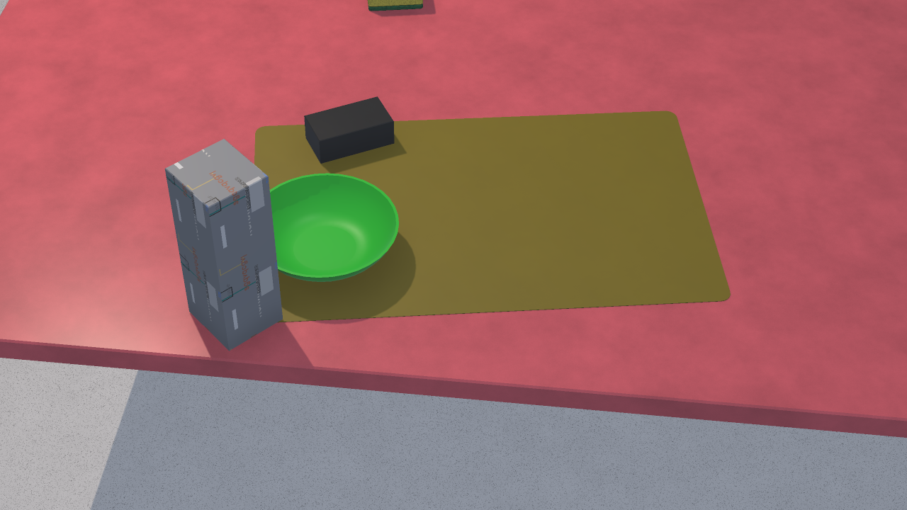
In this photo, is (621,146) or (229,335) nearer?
(229,335)

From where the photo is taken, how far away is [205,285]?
1.360 meters

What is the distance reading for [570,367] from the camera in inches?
54.82

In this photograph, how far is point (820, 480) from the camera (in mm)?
2125

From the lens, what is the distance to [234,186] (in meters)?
1.281

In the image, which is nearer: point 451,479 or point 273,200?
point 273,200

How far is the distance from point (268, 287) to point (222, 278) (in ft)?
0.225

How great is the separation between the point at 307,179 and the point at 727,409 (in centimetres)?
51.3

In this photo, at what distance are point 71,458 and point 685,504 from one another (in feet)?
3.058

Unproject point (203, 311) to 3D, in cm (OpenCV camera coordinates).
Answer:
(-25.1, 5.7, 140.2)

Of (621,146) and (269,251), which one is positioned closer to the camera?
(269,251)

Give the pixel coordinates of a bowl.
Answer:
[330, 226]

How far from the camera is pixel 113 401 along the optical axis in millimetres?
2211

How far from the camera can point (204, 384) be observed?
223.9 centimetres

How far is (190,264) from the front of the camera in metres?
1.365

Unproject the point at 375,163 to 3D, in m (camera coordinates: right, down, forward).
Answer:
(-0.090, -0.105, 1.606)

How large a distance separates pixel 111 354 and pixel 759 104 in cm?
82.3

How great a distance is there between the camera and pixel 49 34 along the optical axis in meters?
1.772
